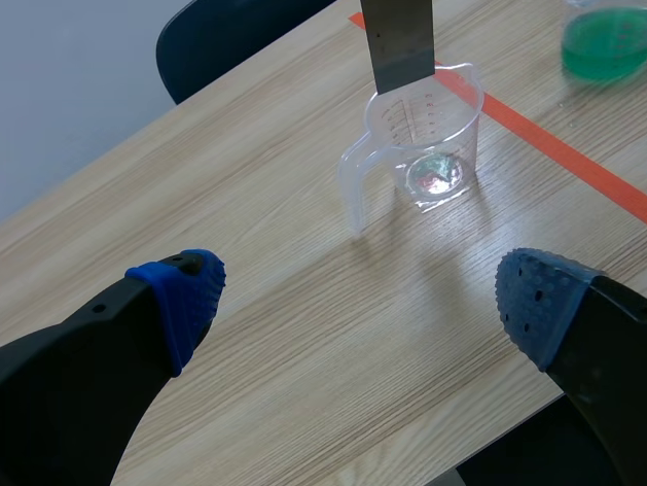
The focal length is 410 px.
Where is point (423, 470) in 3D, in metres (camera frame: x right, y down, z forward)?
(0.067, 0.152, 0.264)

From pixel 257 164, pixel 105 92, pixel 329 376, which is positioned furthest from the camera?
pixel 105 92

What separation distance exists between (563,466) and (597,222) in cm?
27.3

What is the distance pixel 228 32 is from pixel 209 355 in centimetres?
50.0

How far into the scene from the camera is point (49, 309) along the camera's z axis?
1.563ft

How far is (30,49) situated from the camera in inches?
27.51

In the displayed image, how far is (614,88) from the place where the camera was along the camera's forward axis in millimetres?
366

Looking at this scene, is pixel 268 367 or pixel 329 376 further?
pixel 268 367

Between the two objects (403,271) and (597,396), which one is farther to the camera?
(403,271)

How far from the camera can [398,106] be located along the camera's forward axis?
36.2 centimetres

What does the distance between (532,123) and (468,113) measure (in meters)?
0.085

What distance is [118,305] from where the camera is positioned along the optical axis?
8.1 centimetres

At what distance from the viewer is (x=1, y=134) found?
0.646 meters

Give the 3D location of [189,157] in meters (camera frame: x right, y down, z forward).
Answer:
(-0.177, -0.114, 0.539)

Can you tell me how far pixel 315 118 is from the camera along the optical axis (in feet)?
1.612

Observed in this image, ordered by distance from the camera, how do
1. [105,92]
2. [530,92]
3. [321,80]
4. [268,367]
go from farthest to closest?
[105,92] → [321,80] → [530,92] → [268,367]

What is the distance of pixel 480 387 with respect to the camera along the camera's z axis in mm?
278

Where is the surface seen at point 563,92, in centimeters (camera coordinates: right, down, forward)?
(22.9, -14.4, 38.3)

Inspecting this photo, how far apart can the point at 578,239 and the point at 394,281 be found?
145 mm

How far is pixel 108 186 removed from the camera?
0.570 m

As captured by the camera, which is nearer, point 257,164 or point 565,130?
point 565,130

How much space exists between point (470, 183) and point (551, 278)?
0.294 m

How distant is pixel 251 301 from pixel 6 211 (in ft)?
1.693
